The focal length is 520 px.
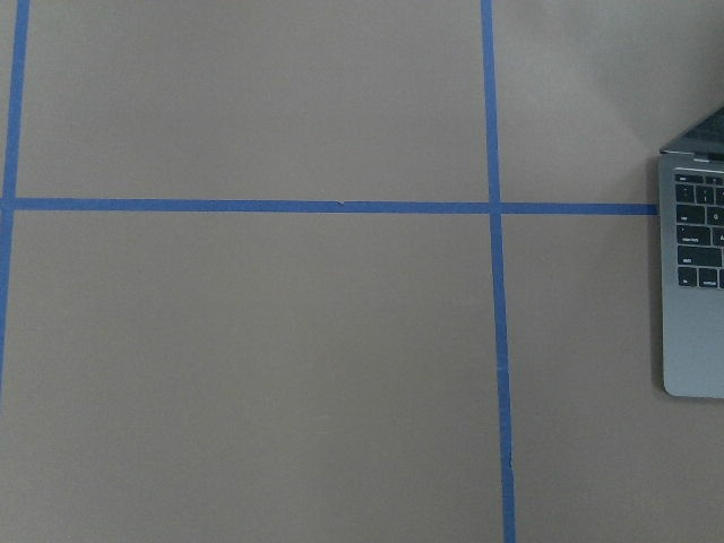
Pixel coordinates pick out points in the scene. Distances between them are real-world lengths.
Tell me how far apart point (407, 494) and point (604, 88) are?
39.8cm

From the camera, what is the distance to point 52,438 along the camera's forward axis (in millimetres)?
408

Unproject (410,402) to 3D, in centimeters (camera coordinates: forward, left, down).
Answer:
(43.3, -4.0, 10.6)

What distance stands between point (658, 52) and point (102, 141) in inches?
19.92

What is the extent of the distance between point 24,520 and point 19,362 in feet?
0.396

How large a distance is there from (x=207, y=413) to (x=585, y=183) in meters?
0.378

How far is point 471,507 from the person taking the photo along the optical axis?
1.402 ft

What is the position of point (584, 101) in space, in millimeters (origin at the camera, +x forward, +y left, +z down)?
(477, -202, -157)

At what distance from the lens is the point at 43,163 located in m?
0.432

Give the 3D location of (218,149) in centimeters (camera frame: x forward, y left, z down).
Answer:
(44.5, 12.1, -10.5)

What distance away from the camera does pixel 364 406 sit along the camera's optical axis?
0.430m

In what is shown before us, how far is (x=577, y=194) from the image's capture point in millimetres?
466

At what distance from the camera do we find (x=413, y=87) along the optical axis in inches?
18.31

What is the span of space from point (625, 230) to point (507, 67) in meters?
0.180

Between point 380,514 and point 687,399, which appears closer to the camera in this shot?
point 380,514

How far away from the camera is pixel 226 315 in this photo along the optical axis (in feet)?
1.409

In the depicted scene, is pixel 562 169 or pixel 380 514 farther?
pixel 562 169

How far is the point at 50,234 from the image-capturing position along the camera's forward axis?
426 mm

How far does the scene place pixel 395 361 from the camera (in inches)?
17.17

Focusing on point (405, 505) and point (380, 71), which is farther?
point (380, 71)

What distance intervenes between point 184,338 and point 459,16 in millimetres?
372
